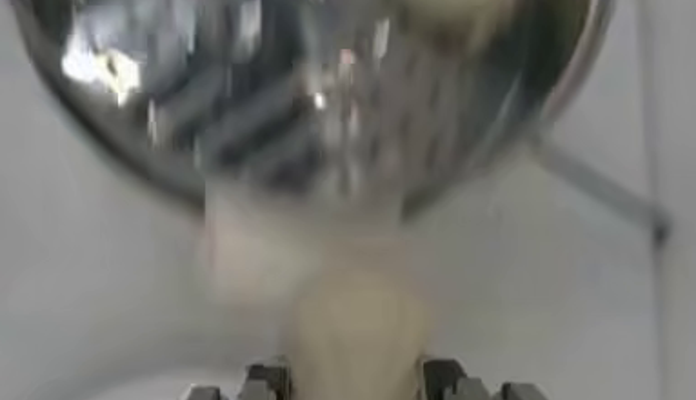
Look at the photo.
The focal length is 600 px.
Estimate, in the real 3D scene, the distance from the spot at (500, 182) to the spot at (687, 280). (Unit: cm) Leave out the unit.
16.7
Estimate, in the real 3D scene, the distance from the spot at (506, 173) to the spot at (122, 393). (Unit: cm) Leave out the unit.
33.7
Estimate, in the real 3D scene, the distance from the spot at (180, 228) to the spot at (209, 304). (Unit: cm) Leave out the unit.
6.0
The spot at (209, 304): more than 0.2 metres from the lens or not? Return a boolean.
True
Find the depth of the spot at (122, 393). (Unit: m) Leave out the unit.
0.382
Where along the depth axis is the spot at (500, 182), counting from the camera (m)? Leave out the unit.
0.500
